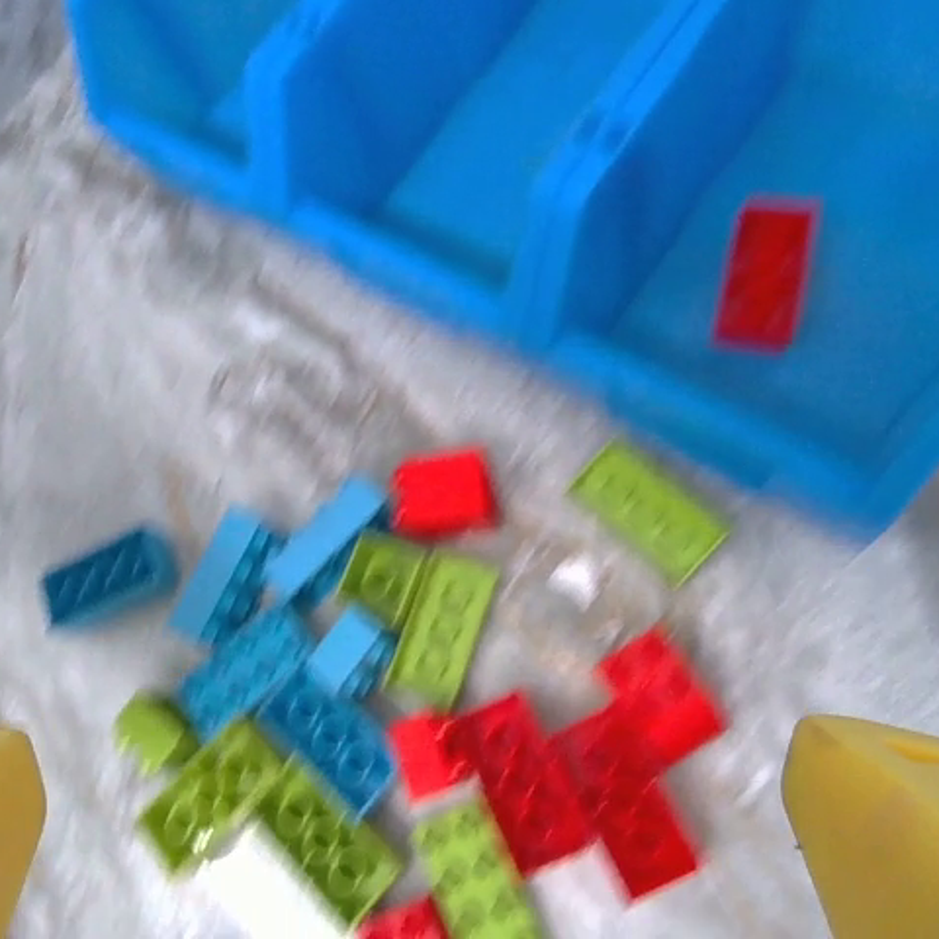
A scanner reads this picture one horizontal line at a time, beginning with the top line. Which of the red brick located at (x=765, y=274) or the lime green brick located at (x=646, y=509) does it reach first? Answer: The red brick.
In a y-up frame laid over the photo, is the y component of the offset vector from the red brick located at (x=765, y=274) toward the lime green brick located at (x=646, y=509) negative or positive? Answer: Negative.
